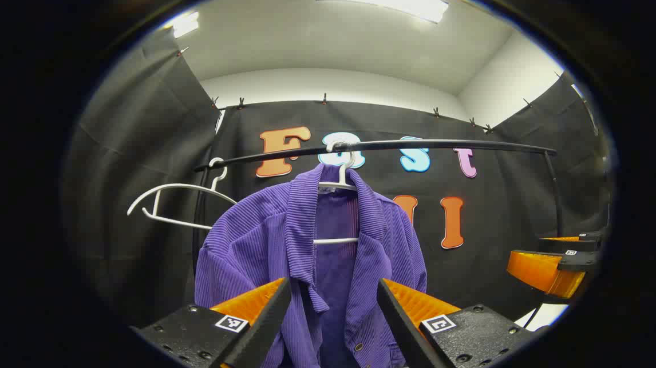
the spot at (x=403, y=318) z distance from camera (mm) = 70
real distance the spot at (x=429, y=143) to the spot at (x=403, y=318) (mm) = 296
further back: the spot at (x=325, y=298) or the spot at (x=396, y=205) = spot at (x=396, y=205)
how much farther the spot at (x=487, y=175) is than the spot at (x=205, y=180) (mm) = 295
